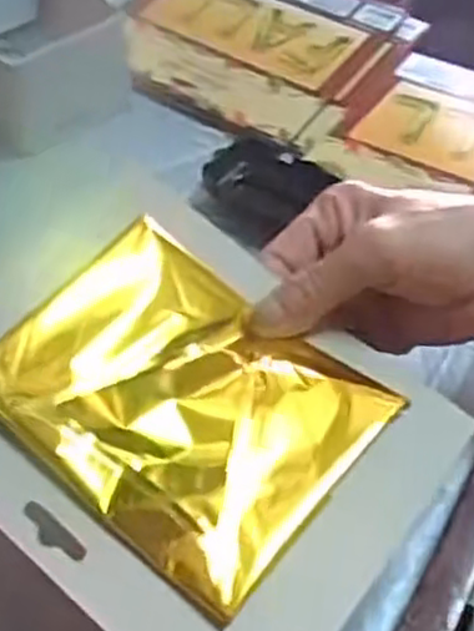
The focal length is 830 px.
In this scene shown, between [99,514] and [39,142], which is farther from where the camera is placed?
[39,142]

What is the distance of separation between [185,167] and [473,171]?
189 millimetres

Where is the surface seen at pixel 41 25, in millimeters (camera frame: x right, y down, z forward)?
(-149, -223, 613)

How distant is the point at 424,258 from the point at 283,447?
100 millimetres

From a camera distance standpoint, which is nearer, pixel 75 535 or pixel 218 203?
pixel 75 535

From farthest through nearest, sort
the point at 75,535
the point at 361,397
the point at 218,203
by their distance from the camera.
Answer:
the point at 218,203
the point at 361,397
the point at 75,535

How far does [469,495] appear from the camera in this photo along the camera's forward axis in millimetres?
396

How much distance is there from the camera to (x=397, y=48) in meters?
0.62

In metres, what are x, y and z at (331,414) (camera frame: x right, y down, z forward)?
(0.037, 0.039, 0.338)

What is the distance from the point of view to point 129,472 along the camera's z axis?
309 millimetres

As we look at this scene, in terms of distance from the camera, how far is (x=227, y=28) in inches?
25.05

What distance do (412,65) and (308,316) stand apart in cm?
32.2

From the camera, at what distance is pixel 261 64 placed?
60.9 cm

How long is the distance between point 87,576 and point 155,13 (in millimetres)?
480

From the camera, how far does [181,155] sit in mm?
582

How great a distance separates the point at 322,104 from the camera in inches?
23.19

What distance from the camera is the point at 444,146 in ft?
1.83

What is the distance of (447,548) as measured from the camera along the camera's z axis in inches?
15.07

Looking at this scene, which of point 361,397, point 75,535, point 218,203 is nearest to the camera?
point 75,535

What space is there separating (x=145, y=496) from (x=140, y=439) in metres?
0.02

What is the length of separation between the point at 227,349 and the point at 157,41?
35.2 centimetres

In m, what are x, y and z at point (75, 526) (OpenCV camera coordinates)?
(-0.059, 0.077, 0.303)

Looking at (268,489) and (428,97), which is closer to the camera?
(268,489)
